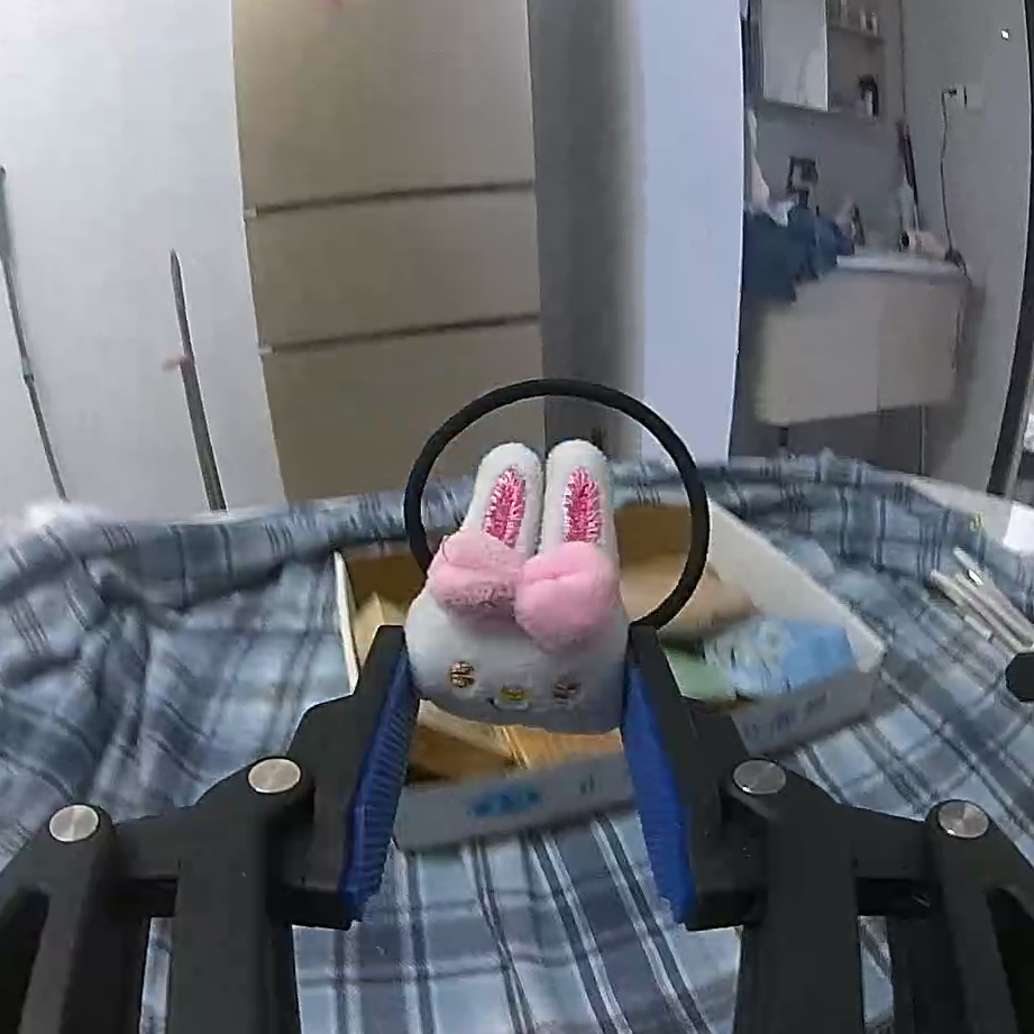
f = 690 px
Q1. Which way should the camera turn, left or right, for the blue plaid cloth @ (164,689) to still be visible after whatever is at the centre of the current view has left the frame?
a. right
b. left
A1. b.

Q2. Would swinging the camera left bring the blue plaid cloth @ (164,689) closer to the middle of the image?
a. no
b. yes
A2. b.

